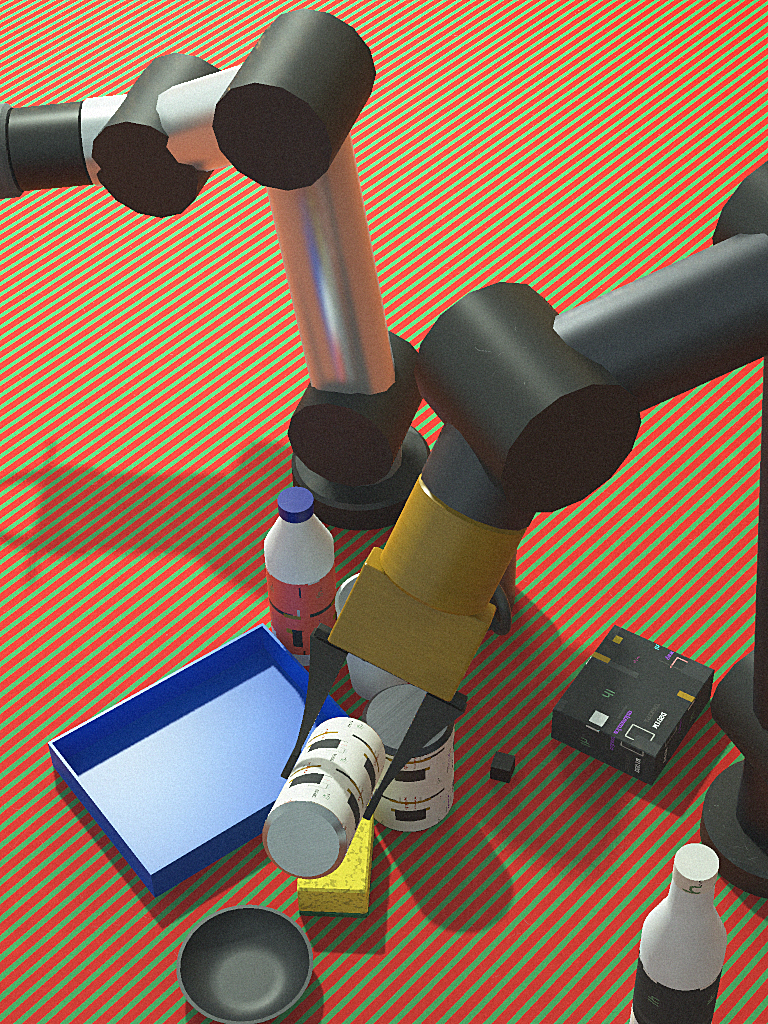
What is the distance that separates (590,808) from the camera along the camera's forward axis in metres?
1.667

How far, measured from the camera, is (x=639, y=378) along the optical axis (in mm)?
1143

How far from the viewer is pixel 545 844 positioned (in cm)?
164.3

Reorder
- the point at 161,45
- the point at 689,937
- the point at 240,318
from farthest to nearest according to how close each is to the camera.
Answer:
the point at 161,45 → the point at 240,318 → the point at 689,937

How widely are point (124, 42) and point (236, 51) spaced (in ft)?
0.463

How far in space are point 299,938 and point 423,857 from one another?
5.21 inches

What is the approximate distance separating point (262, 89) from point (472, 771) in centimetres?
58.9

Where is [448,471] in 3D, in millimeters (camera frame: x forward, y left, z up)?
(1167, -38, 24)

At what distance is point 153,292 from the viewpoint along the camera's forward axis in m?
2.137

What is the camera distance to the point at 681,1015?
144.3cm

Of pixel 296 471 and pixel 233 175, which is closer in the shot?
pixel 296 471

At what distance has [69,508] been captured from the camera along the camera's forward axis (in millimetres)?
1918

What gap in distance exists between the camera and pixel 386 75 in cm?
240.8

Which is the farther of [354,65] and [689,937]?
[354,65]

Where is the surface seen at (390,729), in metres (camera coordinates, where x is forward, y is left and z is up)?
(1.590, -0.005, -0.172)

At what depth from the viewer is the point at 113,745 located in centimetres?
171.8

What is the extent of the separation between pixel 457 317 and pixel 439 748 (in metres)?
0.515
